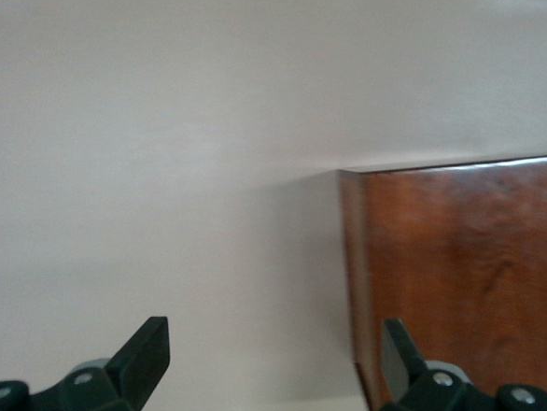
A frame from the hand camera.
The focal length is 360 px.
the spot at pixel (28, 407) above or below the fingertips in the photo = below
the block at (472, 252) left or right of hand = right
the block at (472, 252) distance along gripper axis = 24 cm
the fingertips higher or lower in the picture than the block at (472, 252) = lower
